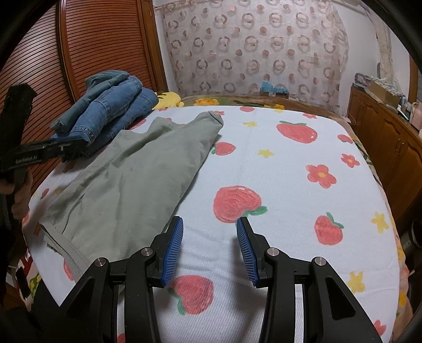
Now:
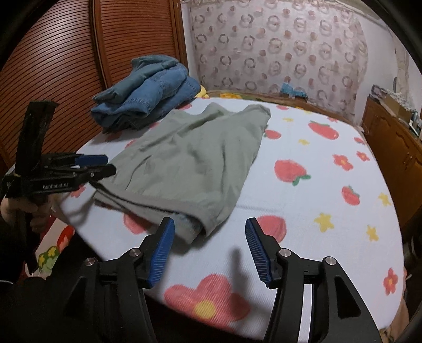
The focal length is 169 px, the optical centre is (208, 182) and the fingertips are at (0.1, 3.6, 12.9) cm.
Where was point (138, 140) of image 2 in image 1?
[83, 172]
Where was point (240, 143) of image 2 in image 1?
[168, 170]
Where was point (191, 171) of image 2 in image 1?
[111, 213]
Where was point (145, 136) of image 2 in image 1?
[90, 165]
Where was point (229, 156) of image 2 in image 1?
[149, 192]
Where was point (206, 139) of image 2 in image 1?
[135, 170]
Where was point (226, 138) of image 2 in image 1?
[155, 164]
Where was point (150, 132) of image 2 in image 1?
[96, 161]
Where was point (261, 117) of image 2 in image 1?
[207, 128]
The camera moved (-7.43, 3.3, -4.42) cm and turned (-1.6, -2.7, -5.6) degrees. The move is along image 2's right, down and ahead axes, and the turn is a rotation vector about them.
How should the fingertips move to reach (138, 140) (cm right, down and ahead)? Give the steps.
Same point in image 1: (83, 172)
Lens distortion: too large to triangulate
Depth ≈ 29.4 cm
Right of the camera ≈ -13.5 cm
Down from the camera ≈ -8.1 cm
From the fingertips = (right, down, depth) − fingertips = (-13.5, -8.1, 29.4) − (0.1, 3.6, 12.9) = (-13.6, -11.7, 16.5) cm
If I closed now, would that point be between the fingertips? no
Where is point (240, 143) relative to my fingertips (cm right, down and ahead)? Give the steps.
Same point in image 1: (168, 170)
Lens distortion: small
Without the rotation = (168, 170) rotated by (1.6, 2.7, 5.6) degrees = (178, 162)
Shift in x = 178 − 240 = -62 px
Pixels from centre = 178 − 208 = -30 px
Depth = (focal length × move right − pixels from centre × move ahead) / shift = (169 × (-7.43) − (-30) × (-4.42)) / (-62) = (-1255.67 − 132.6) / (-62) = -1388.27 / (-62) = 22.4 cm
Right of the camera ≈ 4.3 cm
Down from the camera ≈ -5.4 cm
From the fingertips = (right, down, depth) − fingertips = (4.3, -5.4, 22.4) − (0.1, 3.6, 12.9) = (4.2, -9.0, 9.5) cm
If I closed now, would that point be between the fingertips? no
